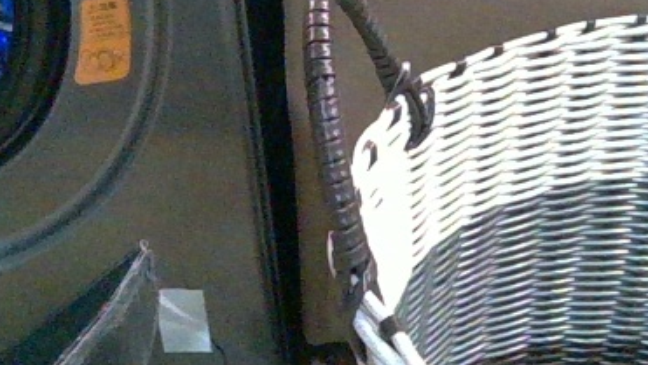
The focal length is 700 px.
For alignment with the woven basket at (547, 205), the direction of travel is right.
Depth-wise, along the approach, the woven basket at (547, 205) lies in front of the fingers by 0.286 m.
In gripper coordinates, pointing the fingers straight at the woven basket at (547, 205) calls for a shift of 0.106 m right and 0.213 m down.
